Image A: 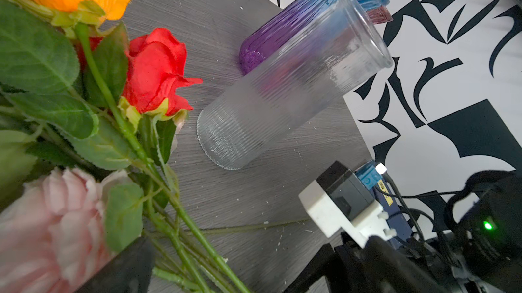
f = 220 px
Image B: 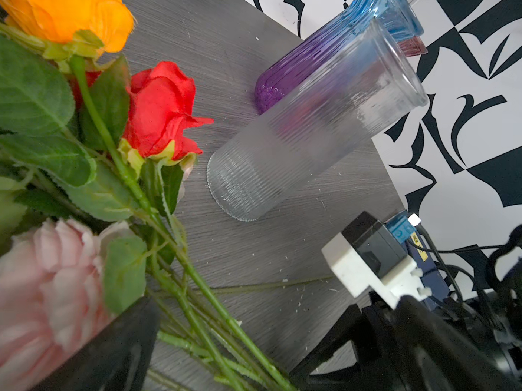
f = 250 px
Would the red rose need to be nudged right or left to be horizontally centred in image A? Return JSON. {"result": "right"}
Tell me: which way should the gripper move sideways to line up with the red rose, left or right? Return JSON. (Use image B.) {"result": "left"}
